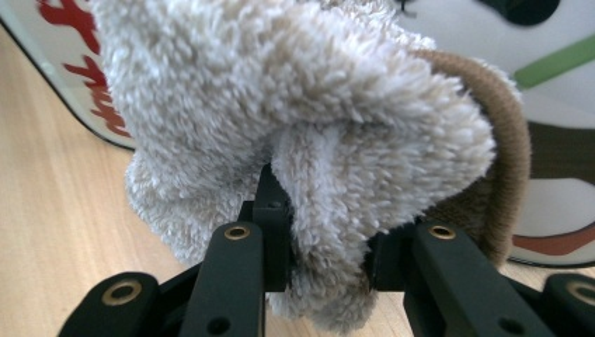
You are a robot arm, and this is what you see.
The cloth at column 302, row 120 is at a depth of 7 cm.
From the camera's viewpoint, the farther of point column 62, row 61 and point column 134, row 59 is point column 62, row 61.
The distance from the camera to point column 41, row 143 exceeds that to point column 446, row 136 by 17 cm.
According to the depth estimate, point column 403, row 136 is 7 cm from the camera.
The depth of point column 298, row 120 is 7 cm.
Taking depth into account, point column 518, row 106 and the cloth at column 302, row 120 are 5 cm apart.
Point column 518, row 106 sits 7 cm from the camera.
